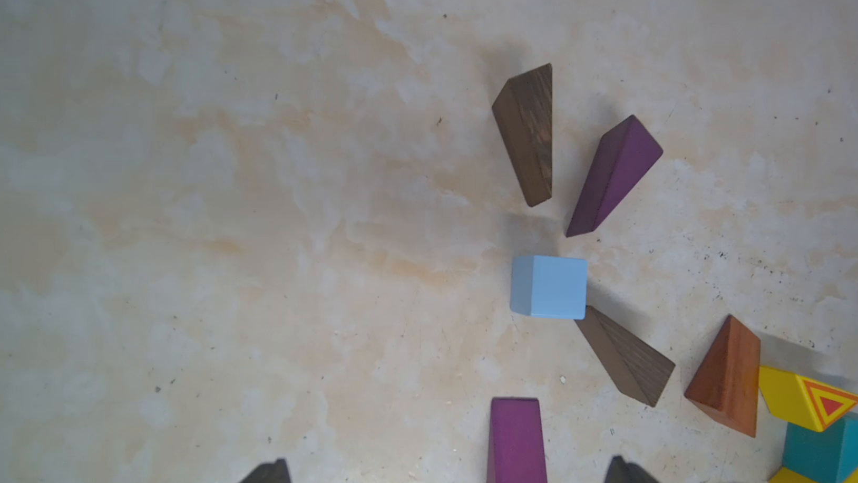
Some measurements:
Need the left-right offset of the dark brown wedge seen at (626, 357) wrt the fingertips. Roughly is fine. Answer in a sentence. Seen from the wrist camera, the dark brown wedge seen at (626, 357) is offset from the fingertips by 0.10 m to the right.
how far to the light-blue cube from gripper tips in each direction
Roughly is fine. Answer in a sentence. The gripper-frame move from the fingertips to the light-blue cube is 0.06 m to the right, 0.00 m up and 0.09 m forward.
What's the remaining forward stroke to the purple wedge seen at (615, 176)? Roughly is fine. Answer in a sentence. The remaining forward travel before the fingers are even with the purple wedge seen at (615, 176) is 0.12 m.
Which direction and how far sideways to align the fingertips with the purple wedge seen at (615, 176)? Roughly is fine. Answer in a sentence. Centering the tool tip on the purple wedge seen at (615, 176) calls for a sideways translation of 0.09 m to the right.
How far ahead of your fingertips is the dark brown wedge seen at (626, 357), counting only the way the gripper faces? Roughly is fine. Answer in a sentence. Along the gripper's pointing direction, the dark brown wedge seen at (626, 357) lies ahead of the fingertips by 0.09 m.
Looking through the gripper camera, what's the vertical distance between the gripper's aim line and the purple wedge seen at (615, 176)? Roughly is fine. Answer in a sentence. Relative to where the jaws point in the wrist view, the purple wedge seen at (615, 176) is 0.05 m up.
